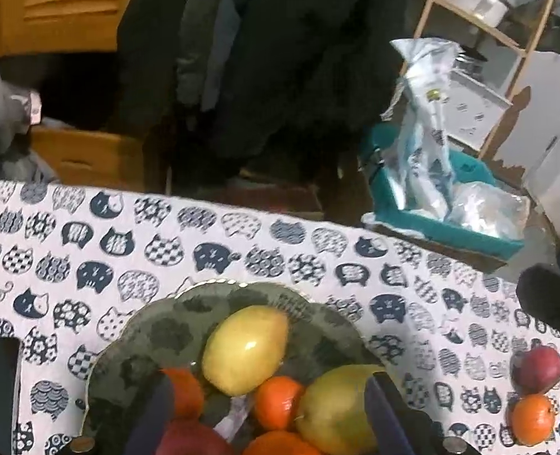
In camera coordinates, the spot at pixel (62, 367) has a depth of 24.1 centimetres.
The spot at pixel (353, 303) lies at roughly 34.6 centimetres from the camera.
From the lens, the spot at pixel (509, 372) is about 35.3 centimetres away.
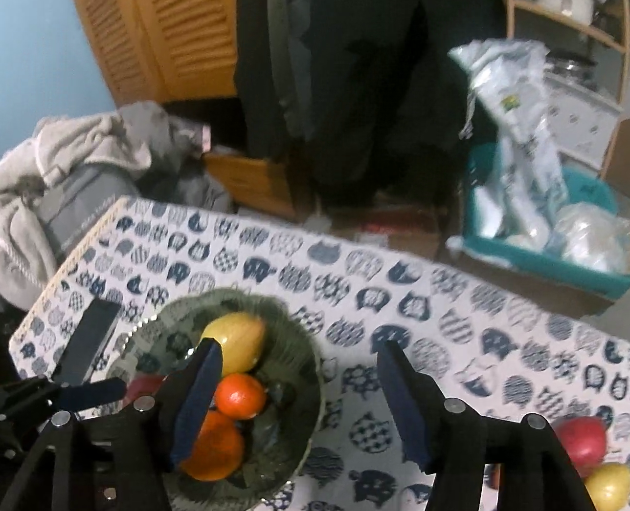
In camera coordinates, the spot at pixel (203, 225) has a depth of 43.3 centimetres.
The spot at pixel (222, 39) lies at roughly 54.1 centimetres from the camera.
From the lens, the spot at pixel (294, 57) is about 43.0 centimetres away.
